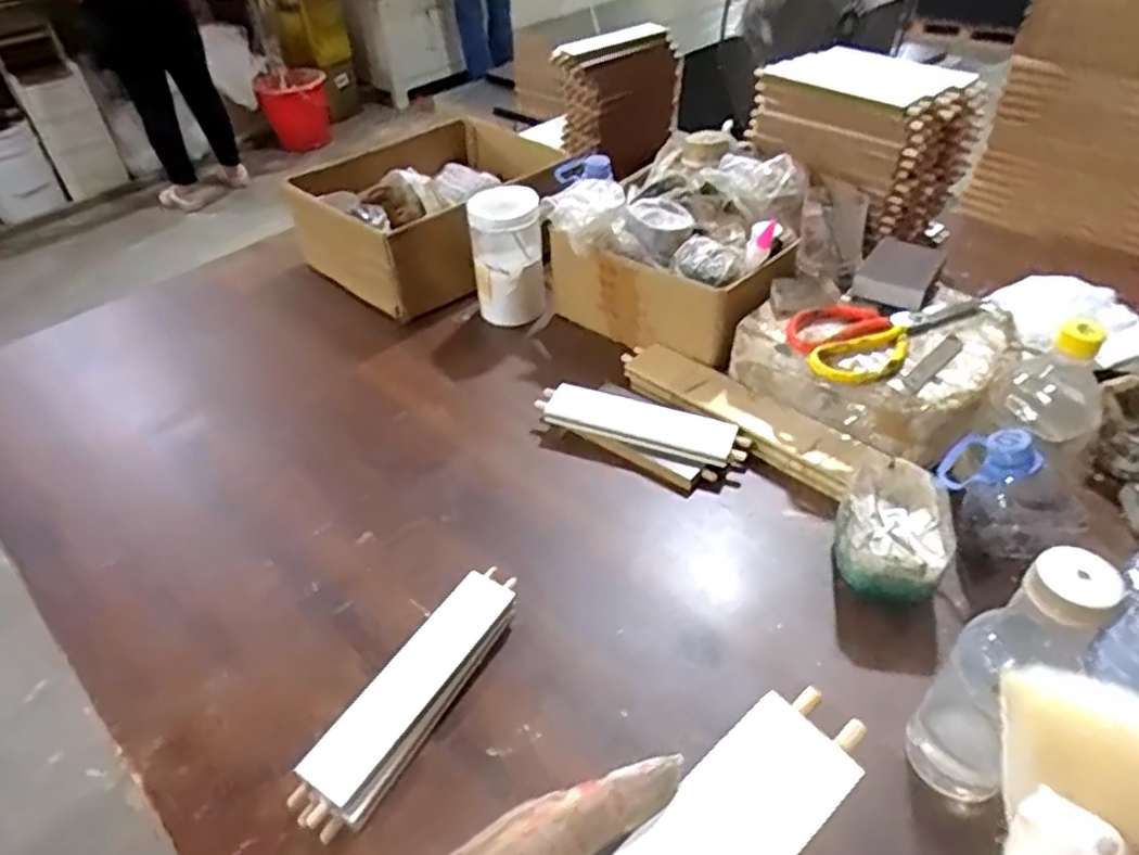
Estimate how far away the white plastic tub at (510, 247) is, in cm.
90.0
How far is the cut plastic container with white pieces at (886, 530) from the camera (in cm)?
60.2
